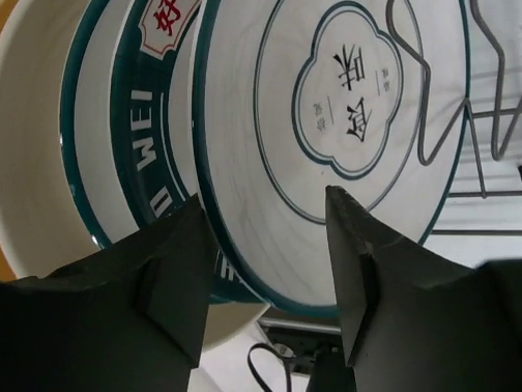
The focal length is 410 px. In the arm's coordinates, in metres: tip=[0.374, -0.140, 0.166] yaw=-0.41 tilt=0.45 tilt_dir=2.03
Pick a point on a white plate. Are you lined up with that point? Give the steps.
White plate: at (337, 81)
Where the gripper would land: (271, 193)
Error right in the image ≈ 0.011 m
Error up in the image ≈ 0.025 m
Image right, in the arm's axes = (cos(yaw), sin(yaw)) = (cos(-0.41), sin(-0.41)) = (0.917, -0.399)
Image up, in the arm's axes = (-sin(yaw), cos(yaw)) = (0.399, 0.917)
Move = error right × image right + error up × image up = 0.011 × (0.917, -0.399) + 0.025 × (0.399, 0.917) = (0.020, 0.019) m
New position = tip + move = (0.374, -0.140) + (0.020, 0.019) = (0.394, -0.121) m
Length of the move = √(0.020² + 0.019²) = 0.028 m
Lined up (within 0.02 m)? 0.028 ≥ 0.02, so no
